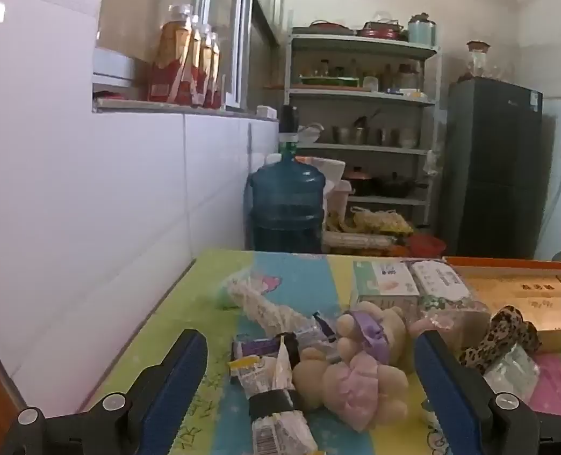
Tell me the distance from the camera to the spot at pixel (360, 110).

Roughly 228 cm

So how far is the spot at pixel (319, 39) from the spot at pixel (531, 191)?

Roughly 180 cm

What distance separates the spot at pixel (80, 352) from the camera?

Roughly 28 cm

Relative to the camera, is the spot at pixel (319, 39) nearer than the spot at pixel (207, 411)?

No

